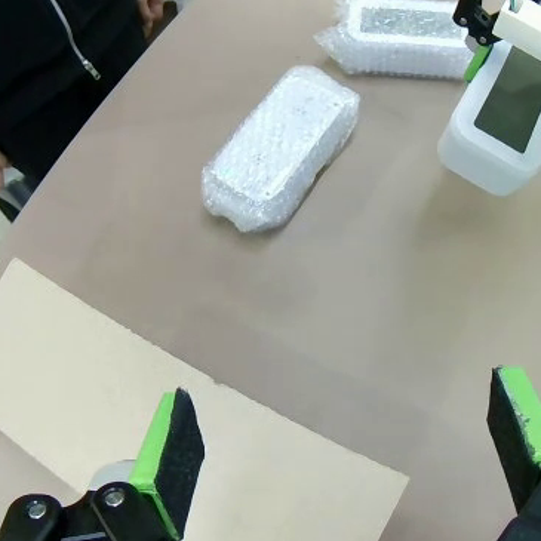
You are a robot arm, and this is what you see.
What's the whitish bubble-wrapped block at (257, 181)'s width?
About 84mm.
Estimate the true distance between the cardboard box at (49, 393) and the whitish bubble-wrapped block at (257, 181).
About 248mm.
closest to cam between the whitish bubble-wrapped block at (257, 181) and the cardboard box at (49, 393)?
The cardboard box.
